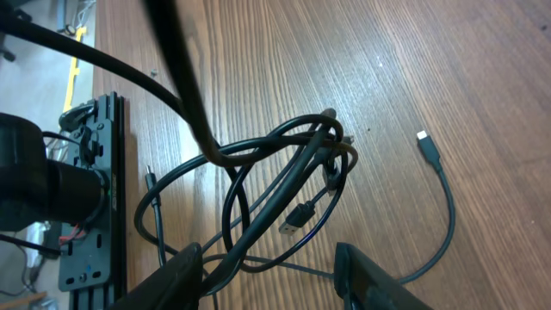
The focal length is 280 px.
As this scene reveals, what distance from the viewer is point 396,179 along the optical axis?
10.66 inches

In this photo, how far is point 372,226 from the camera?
10.36 inches

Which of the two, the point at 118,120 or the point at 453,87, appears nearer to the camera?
the point at 453,87

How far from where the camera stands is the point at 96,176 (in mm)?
322

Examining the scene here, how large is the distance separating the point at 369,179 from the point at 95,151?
0.327 metres

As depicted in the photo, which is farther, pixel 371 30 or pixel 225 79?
pixel 225 79

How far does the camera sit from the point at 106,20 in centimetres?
47.3

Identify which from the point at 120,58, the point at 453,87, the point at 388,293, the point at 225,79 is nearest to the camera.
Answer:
the point at 388,293

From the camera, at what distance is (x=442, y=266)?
0.239 metres

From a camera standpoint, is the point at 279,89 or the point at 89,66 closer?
the point at 279,89

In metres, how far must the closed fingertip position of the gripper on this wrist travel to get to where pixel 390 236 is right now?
0.200

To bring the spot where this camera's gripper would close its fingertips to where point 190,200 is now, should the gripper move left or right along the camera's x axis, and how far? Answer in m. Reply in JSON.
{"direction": "left", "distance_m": 0.095}

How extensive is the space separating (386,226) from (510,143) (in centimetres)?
13.7

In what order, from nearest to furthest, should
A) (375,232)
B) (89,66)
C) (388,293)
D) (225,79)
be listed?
(388,293) → (375,232) → (225,79) → (89,66)

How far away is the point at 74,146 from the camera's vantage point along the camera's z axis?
0.353 meters

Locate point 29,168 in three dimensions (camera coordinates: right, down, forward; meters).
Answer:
(-0.210, 0.012, 0.238)

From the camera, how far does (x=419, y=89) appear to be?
293 millimetres

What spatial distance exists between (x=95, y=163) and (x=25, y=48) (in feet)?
7.807

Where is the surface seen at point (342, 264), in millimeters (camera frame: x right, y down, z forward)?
(23, 36, 91)

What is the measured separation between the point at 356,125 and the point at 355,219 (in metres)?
0.098

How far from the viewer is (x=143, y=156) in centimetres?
36.1

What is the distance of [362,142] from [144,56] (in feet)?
1.124

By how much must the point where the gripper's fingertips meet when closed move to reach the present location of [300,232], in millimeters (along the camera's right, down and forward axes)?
(28, 44, 184)

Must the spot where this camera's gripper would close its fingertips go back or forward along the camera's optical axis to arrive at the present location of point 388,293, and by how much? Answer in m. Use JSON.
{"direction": "back", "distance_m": 0.034}

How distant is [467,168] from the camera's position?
25.8 centimetres

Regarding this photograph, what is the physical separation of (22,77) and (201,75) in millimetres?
2244

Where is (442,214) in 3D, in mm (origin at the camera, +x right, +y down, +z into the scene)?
(155, 55, 251)
